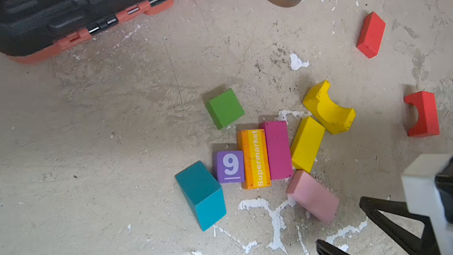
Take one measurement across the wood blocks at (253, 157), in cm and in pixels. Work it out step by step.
Real size ≈ 5.9 cm
Edge pixels: (250, 129), (257, 188)
Apparent size = √((257 − 250)² + (188 − 129)²) = 59 px
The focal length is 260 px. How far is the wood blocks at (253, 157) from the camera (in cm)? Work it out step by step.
Depth = focal length × real size ÷ apparent size = 260 × 5.9 ÷ 59 = 26.0 cm
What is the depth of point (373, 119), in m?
0.383
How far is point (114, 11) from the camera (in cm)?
21.9
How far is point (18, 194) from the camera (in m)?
0.205
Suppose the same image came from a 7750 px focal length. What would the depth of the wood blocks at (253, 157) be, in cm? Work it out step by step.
Depth = focal length × real size ÷ apparent size = 7750 × 5.9 ÷ 59 = 775.0 cm
